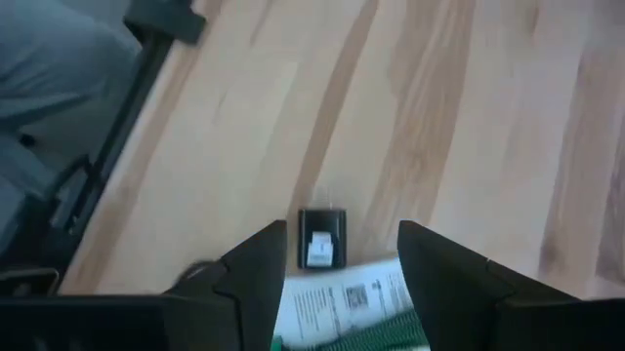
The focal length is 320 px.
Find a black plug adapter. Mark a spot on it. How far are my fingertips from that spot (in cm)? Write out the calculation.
Where the fingertips would meet: at (344, 231), depth ≈ 10.9 cm
Black plug adapter: at (320, 240), depth ≈ 19.6 cm
Forward = object depth - fingertip depth = 19.6 - 10.9 = 8.7 cm
Right of the fingertips ≈ -0.6 cm
Down from the fingertips ≈ 2.0 cm
Total distance = √(forward² + right² + down²) = √(8.7² + (-0.6)² + 2.0²) = 8.9 cm
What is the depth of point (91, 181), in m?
0.226
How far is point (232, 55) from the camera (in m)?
0.249
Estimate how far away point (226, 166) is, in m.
0.233
